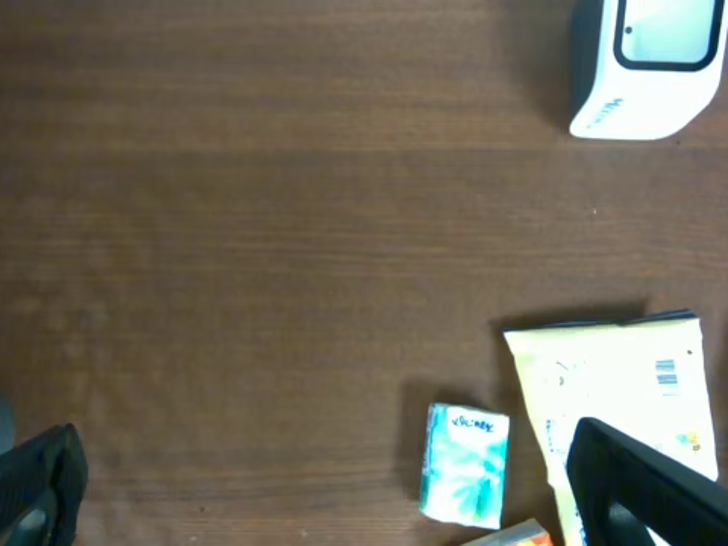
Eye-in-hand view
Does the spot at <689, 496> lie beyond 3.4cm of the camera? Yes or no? Yes.
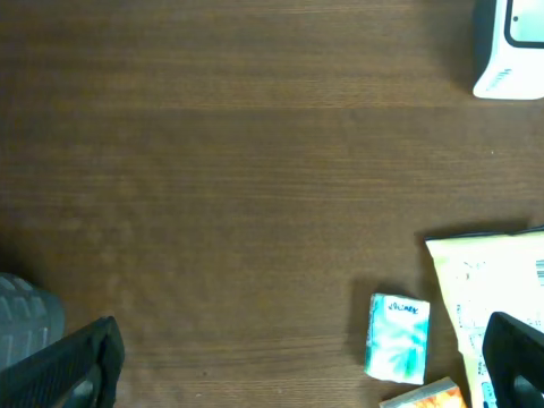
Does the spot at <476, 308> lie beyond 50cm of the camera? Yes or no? No.
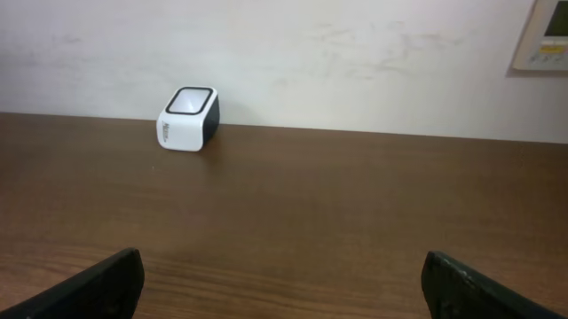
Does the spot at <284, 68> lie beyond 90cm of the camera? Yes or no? No.
